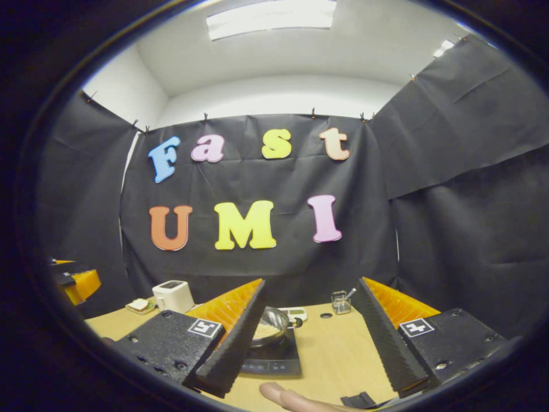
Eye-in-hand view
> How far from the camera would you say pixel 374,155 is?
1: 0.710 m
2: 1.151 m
2: 1.151 m
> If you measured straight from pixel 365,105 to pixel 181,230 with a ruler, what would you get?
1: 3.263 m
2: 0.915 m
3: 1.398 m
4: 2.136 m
4: 2.136 m
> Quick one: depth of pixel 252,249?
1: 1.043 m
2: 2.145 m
1: 1.043 m
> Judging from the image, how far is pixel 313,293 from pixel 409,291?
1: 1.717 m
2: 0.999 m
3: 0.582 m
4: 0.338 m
3: 0.582 m
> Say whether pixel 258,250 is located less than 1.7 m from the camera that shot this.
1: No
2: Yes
2: Yes
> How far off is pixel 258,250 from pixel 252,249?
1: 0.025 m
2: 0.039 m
2: 0.039 m
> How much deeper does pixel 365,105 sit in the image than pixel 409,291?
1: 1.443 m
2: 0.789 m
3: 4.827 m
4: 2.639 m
2: 0.789 m
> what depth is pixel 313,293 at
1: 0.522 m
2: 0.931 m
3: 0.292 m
2: 0.931 m
